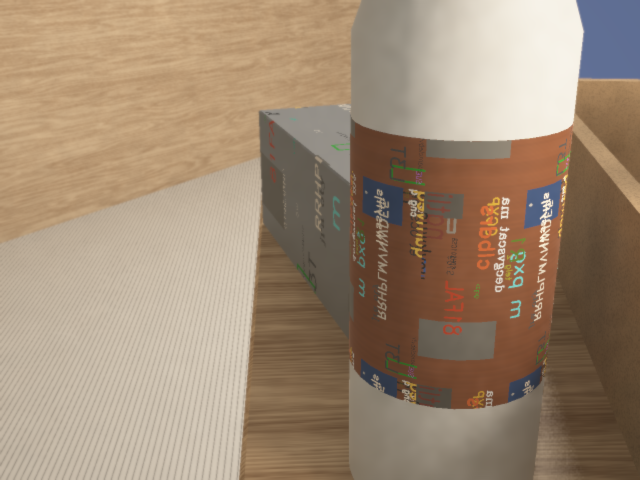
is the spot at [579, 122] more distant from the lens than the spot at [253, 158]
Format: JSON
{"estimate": false}

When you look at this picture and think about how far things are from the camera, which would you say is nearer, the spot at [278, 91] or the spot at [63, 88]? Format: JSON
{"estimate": "spot at [63, 88]"}

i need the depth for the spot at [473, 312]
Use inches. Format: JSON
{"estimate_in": 7.8}

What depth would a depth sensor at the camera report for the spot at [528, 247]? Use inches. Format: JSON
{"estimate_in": 7.7}

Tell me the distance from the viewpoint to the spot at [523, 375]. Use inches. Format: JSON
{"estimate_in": 8.3}

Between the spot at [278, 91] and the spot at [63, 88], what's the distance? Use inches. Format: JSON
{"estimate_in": 50.4}

